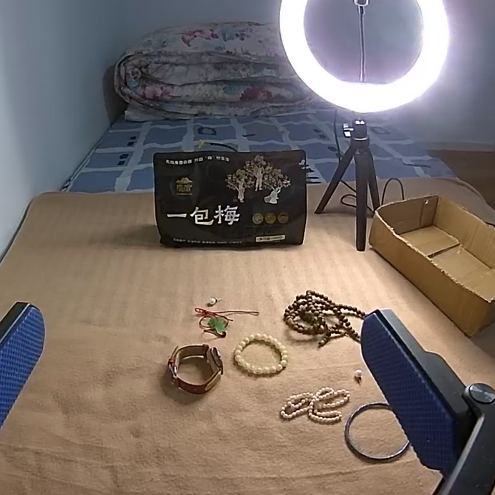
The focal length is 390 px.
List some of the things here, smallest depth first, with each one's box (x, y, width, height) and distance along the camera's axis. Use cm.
1. pearl necklace: [279, 387, 71, 36]; 33.4 cm
2. brown leather watch: [167, 344, 56, 51]; 39.5 cm
3. brown wooden bead necklace: [283, 290, 82, 57]; 45.5 cm
4. black snack package: [153, 150, 154, 96]; 59.0 cm

